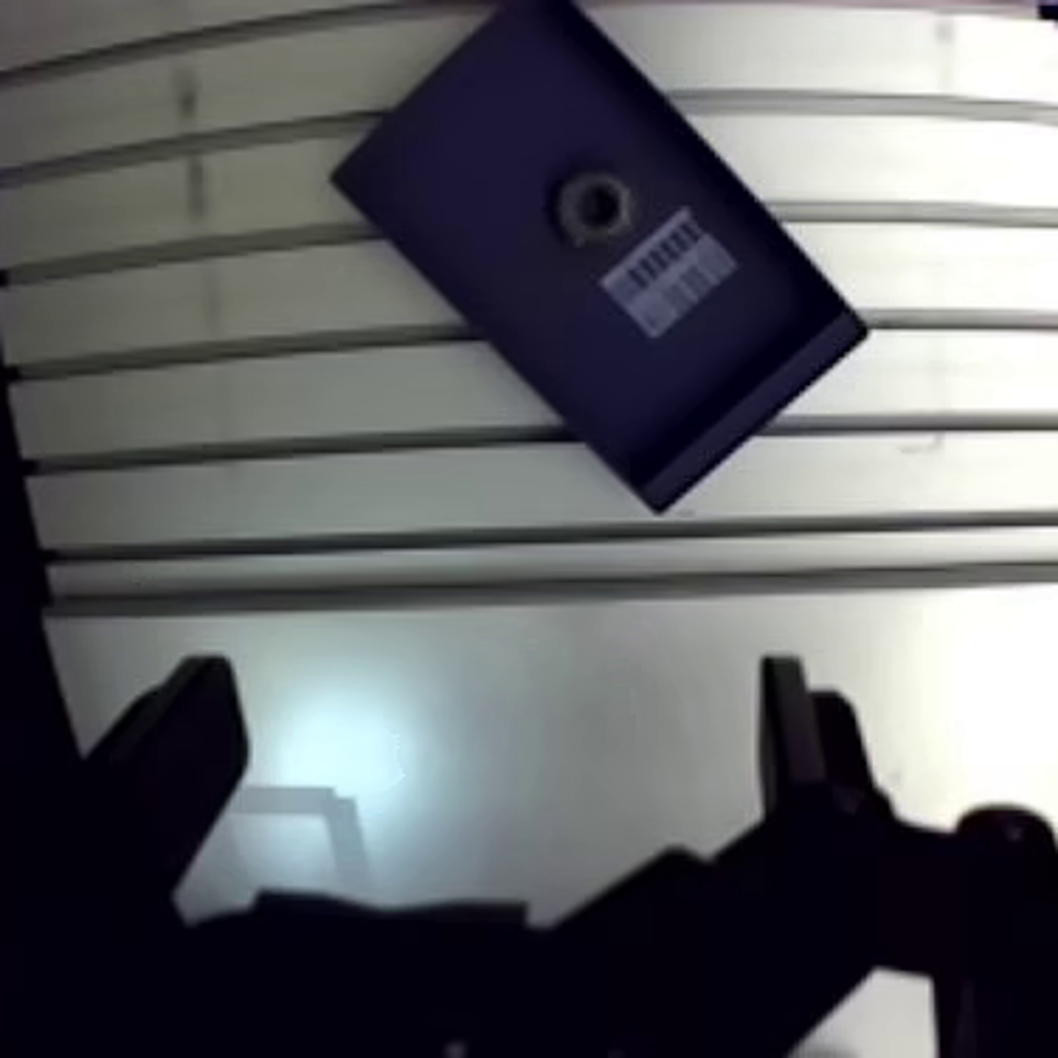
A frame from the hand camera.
Does the white barcode label measure less than 2 cm from side to side? Answer yes or no.

No

What's the camera depth reading for the white barcode label?

46.4 cm

